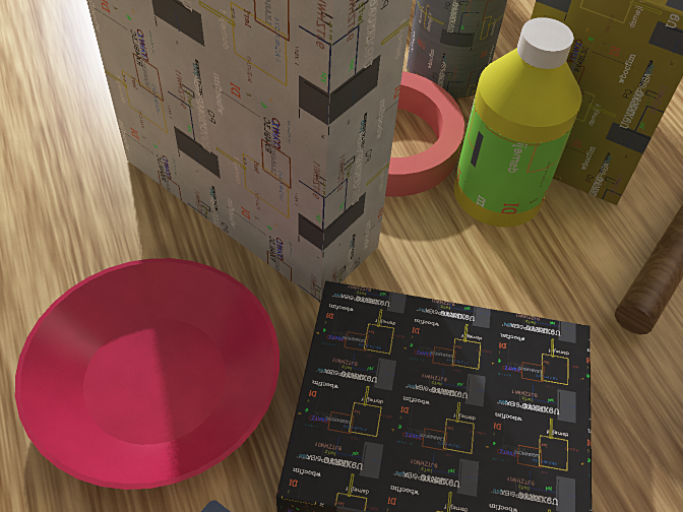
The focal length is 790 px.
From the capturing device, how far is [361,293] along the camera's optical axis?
47.1 centimetres

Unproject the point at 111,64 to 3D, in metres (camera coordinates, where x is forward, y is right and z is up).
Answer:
(0.493, -0.142, 0.118)

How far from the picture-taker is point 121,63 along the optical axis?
0.483m

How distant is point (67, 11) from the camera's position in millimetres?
666

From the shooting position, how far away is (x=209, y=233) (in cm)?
53.8

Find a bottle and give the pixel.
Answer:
(518, 127)

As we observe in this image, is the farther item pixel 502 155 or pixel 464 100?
pixel 464 100

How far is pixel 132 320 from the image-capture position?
490mm

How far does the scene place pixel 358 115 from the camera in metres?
0.400

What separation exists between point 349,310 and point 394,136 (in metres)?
0.186

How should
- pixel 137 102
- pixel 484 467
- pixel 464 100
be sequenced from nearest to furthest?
pixel 484 467 < pixel 137 102 < pixel 464 100

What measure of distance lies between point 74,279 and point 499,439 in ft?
0.926

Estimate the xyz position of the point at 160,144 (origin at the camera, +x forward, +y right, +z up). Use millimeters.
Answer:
(519, -118, 72)

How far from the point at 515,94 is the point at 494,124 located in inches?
0.92

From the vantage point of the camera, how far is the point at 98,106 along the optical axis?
60.3cm

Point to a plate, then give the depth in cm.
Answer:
(146,373), 47.1 cm

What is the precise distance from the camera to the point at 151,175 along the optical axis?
0.559 meters

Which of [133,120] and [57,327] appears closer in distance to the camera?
[57,327]

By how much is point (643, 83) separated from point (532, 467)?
24.5 centimetres
